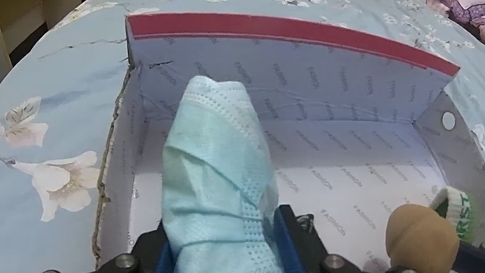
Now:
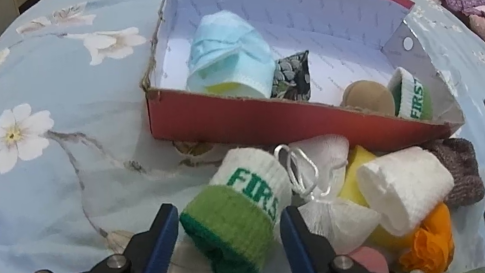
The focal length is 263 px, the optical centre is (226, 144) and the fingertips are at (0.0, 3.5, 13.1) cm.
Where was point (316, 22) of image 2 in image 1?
[336, 106]
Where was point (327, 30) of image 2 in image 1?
[350, 115]
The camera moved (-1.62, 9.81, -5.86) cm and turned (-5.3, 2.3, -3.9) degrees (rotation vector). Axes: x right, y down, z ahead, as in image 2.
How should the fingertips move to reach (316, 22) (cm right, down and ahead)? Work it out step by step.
Same point in image 1: (336, 106)
Lens distortion: too large to triangulate
Depth ≈ 27.2 cm
Right of the camera ≈ 10.5 cm
Down from the camera ≈ -14.3 cm
Offset = (right, down, depth) - fingertips = (10.5, -14.3, 27.2) - (0.0, 3.5, 13.1) = (10.5, -17.8, 14.1) cm
Between the fingers? no
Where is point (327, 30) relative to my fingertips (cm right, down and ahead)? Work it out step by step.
Same point in image 1: (350, 115)
Lens distortion: too large to triangulate
Depth ≈ 28.2 cm
Right of the camera ≈ 12.3 cm
Down from the camera ≈ -13.8 cm
Offset = (right, down, depth) - fingertips = (12.3, -13.8, 28.2) - (0.0, 3.5, 13.1) = (12.3, -17.3, 15.1) cm
Between the fingers? no
